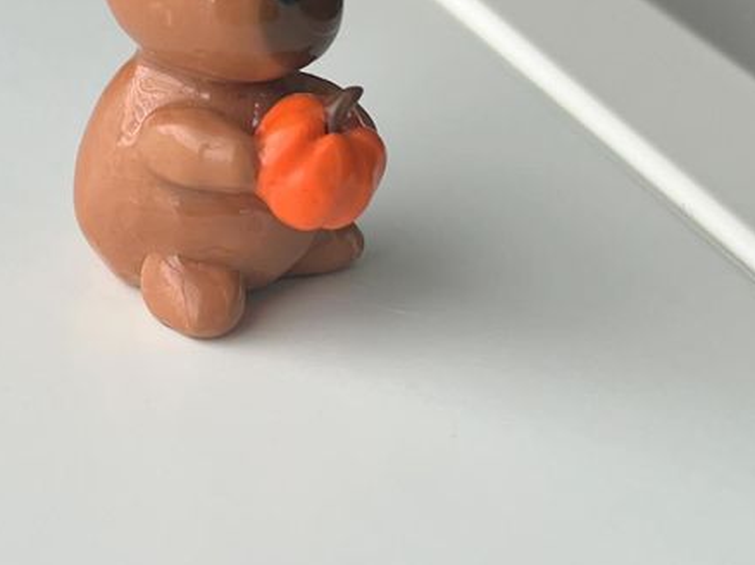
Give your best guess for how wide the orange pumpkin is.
1.1 cm
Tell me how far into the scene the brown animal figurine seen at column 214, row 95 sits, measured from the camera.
25.3 cm
